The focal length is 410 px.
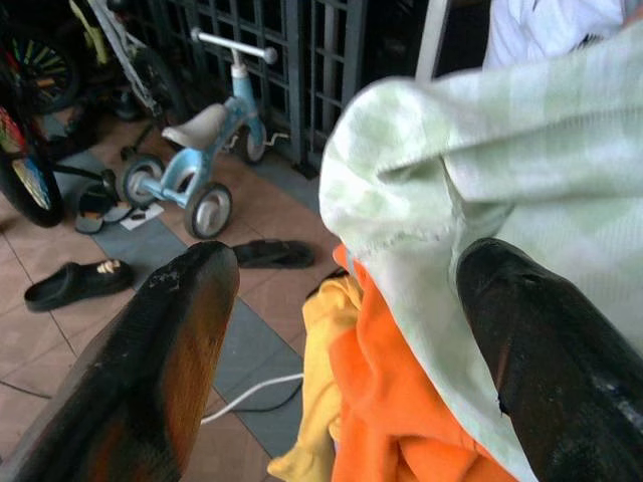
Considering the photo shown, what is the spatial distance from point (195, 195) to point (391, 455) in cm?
93.4

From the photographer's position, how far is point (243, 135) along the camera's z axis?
1.21 meters

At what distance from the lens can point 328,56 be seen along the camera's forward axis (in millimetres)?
1051

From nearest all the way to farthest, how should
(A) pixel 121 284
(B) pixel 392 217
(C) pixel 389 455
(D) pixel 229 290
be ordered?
(D) pixel 229 290 → (B) pixel 392 217 → (C) pixel 389 455 → (A) pixel 121 284

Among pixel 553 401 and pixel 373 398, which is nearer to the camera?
pixel 553 401

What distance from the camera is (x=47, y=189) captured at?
1089 millimetres

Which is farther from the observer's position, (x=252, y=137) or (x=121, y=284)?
(x=252, y=137)

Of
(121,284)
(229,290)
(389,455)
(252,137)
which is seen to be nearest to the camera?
(229,290)

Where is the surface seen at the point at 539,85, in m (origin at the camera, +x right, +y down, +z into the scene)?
(0.063, -0.046, 0.119)

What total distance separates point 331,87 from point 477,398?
42.05 inches

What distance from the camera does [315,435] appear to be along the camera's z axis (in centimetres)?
28.9

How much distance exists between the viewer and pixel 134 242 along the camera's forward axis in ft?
3.54

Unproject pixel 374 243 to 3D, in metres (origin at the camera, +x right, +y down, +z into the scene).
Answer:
(0.017, 0.001, 0.149)

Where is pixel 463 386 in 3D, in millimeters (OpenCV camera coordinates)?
(44, 46, 129)

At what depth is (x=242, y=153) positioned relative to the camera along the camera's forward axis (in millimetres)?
1251

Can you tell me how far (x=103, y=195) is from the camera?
3.728 feet

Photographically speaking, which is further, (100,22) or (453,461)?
(100,22)

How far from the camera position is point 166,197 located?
3.592ft

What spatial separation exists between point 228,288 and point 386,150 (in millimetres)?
78

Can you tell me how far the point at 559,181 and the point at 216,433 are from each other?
0.85 m

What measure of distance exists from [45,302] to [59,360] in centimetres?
14.6

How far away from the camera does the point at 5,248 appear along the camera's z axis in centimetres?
105.5
